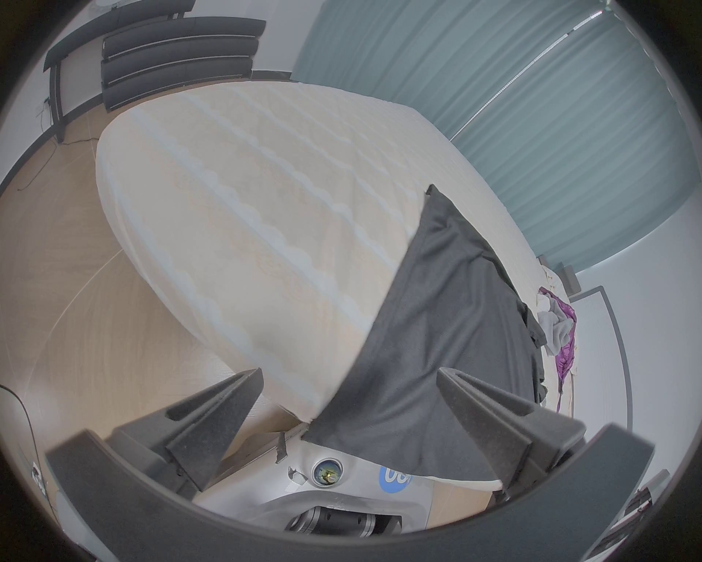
- In this photo, does the surface at (486, 342) lie less than 100 millimetres from the point the shot was taken from?
- No
- Which is nearer in depth, the surface at (184, 234) or the surface at (302, 115)?
- The surface at (184, 234)
- In this picture, how far from the camera is the surface at (353, 371)? Spell it out.
- One hundred forty-one millimetres
